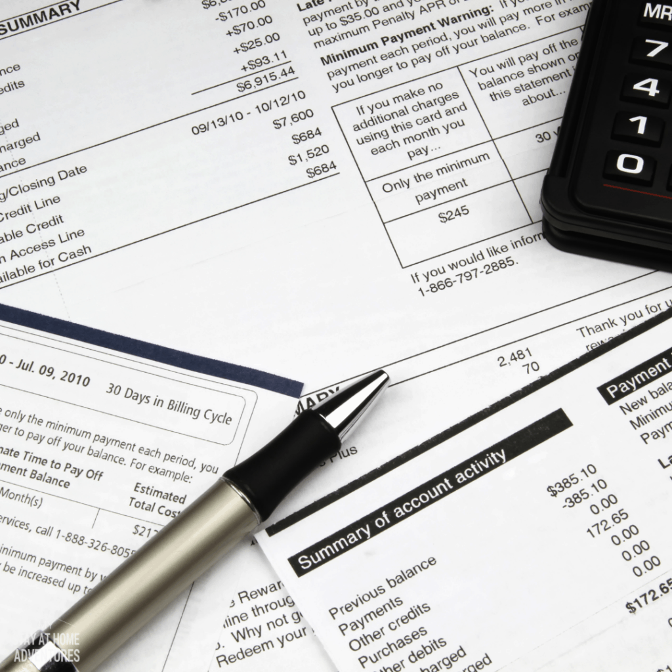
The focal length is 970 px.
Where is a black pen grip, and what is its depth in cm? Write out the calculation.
Pixel: (284, 461)
Opposite edges: (245, 495), (329, 424)
Size in pixels = √((329 - 245)² + (495 - 424)²) = 110 px
Physical size ≈ 2.3 cm
Depth = focal length · physical size / size in pixels = 970 · 2.3 / 110 = 20.3 cm
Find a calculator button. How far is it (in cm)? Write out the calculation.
Pixel: (630, 167)
Opposite edges: (604, 163), (653, 171)
Size in pixels = √((653 - 604)² + (171 - 163)²) = 50 px
Physical size ≈ 1.1 cm
Depth = focal length · physical size / size in pixels = 970 · 1.1 / 50 = 21.3 cm
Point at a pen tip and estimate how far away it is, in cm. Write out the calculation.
Pixel: (353, 401)
Opposite edges: (328, 422), (387, 374)
Size in pixels = √((387 - 328)² + (422 - 374)²) = 76 px
Physical size ≈ 1.7 cm
Depth = focal length · physical size / size in pixels = 970 · 1.7 / 76 = 21.7 cm
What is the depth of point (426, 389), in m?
0.219
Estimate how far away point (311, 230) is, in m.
0.232
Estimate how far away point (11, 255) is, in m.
0.234
